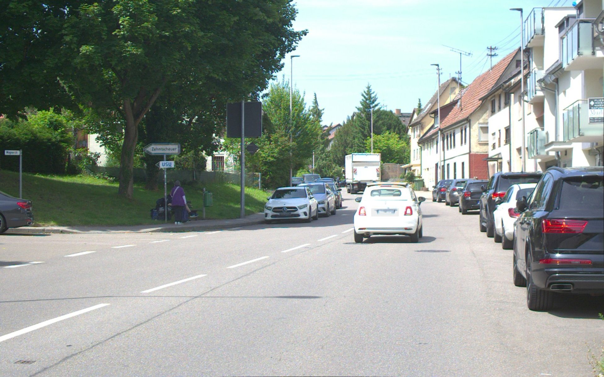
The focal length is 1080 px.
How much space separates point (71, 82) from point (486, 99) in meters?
45.7

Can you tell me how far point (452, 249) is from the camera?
78.0ft

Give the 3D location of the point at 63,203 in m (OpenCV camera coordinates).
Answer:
(-8.46, 0.68, 38.53)

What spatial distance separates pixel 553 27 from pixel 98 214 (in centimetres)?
2339

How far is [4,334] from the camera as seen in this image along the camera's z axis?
1062 centimetres

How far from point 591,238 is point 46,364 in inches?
238

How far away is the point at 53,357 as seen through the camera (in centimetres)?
924

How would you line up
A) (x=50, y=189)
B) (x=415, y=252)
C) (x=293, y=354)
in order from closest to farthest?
(x=293, y=354)
(x=415, y=252)
(x=50, y=189)

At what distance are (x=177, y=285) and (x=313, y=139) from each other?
194 feet

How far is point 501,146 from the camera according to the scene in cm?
7292

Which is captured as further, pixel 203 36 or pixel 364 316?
pixel 203 36

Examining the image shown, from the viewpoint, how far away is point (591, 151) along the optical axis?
1722 inches

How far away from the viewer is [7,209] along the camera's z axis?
3216 centimetres

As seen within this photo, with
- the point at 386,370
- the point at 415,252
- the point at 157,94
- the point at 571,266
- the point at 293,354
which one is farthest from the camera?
the point at 157,94

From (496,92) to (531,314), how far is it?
64608 mm

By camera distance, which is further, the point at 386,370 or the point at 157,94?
the point at 157,94

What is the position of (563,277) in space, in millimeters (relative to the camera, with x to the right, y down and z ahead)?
(2876, 1011, 11750)

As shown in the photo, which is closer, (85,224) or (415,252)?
(415,252)

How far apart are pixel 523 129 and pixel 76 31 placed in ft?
115

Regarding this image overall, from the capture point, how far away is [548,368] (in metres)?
8.87

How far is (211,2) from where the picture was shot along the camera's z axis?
128 ft

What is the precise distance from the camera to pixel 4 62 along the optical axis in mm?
38045

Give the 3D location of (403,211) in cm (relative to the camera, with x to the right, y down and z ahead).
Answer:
(254, 65, 2644)
